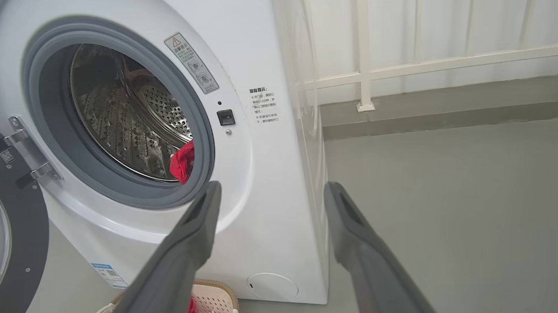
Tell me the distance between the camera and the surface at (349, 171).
It's about 91.4 cm away.
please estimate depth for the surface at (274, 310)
54.9 cm or so.
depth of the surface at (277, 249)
It's roughly 44.4 cm from the lens.
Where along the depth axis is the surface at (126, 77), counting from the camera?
Roughly 65.0 cm.
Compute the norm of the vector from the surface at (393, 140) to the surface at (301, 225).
About 76.9 cm.
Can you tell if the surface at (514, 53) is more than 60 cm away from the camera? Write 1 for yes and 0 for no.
1
